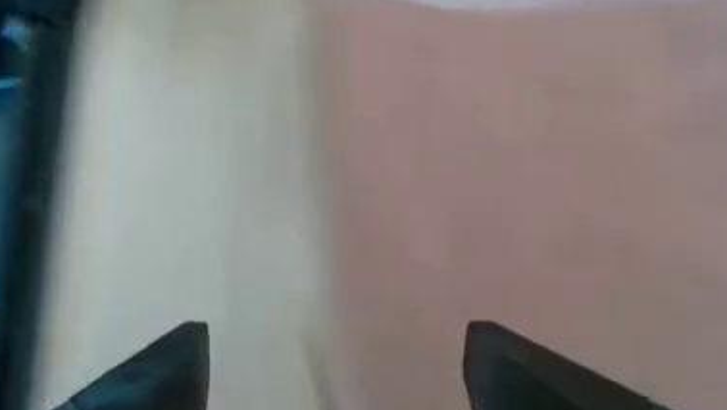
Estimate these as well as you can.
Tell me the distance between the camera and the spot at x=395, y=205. ~0.163 m
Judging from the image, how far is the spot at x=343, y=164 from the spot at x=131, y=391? ~0.102 m
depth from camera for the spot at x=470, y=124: ~0.169 m
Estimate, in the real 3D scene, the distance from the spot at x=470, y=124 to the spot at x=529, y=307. ~0.049 m
